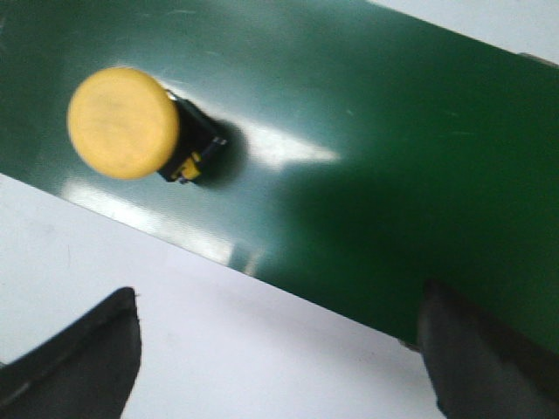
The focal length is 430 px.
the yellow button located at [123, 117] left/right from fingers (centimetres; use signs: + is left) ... 5.7
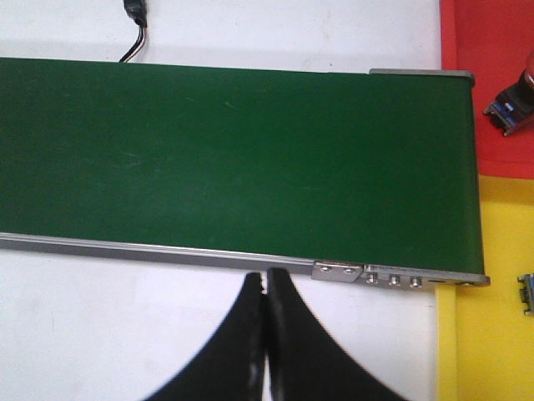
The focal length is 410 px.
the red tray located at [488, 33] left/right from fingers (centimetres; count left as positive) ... -21.7
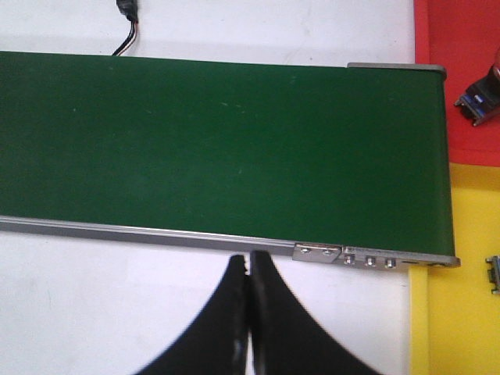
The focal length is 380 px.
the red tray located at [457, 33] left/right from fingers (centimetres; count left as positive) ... -21.6
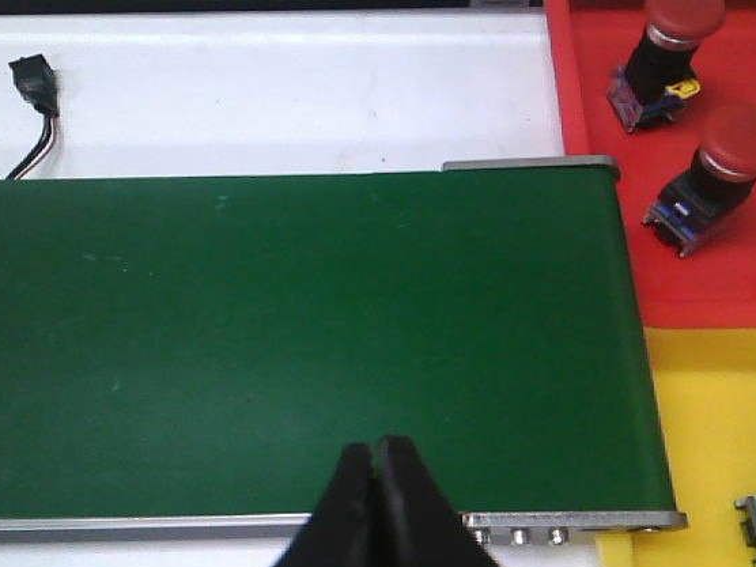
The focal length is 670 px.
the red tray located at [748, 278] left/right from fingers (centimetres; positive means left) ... -19.1
